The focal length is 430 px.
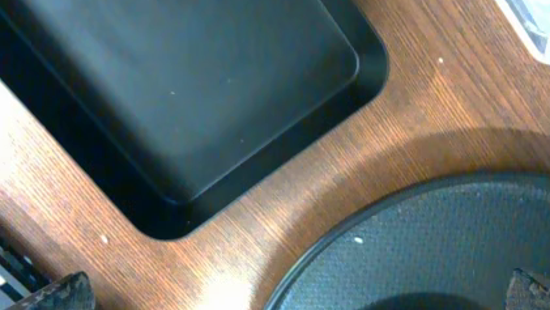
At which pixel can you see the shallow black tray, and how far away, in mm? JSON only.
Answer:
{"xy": [146, 51], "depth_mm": 286}

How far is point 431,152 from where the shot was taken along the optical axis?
30.4cm

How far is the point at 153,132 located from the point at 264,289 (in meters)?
0.14

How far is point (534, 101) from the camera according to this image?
0.29 meters

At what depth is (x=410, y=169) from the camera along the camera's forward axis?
1.008ft

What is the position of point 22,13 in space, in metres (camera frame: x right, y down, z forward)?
(-0.162, -0.091, 0.280)

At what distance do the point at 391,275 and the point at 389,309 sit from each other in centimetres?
3.0

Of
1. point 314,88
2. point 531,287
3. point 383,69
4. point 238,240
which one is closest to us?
point 531,287

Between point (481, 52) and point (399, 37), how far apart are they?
61 mm

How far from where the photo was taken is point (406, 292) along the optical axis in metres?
0.33

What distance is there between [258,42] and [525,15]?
0.18 m

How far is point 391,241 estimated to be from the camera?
317 mm

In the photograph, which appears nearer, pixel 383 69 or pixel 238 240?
pixel 383 69

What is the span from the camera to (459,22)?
0.925 feet

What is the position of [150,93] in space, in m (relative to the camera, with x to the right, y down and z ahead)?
(-0.083, -0.042, 0.293)

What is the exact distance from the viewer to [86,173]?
0.27m

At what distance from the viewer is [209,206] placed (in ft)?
0.97

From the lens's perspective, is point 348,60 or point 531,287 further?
point 348,60
